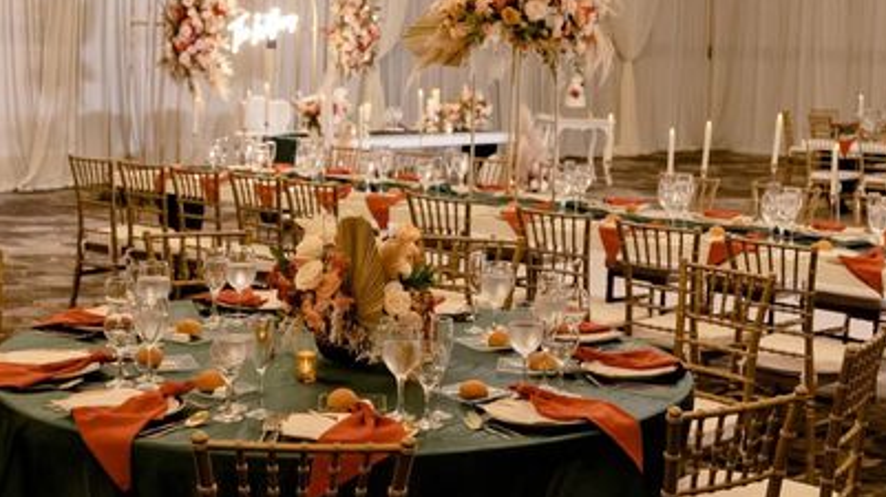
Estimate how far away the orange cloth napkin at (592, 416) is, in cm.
352.1
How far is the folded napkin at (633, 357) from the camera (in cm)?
407.8
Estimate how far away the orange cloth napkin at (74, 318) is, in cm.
427.3
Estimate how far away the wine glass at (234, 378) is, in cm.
351.4
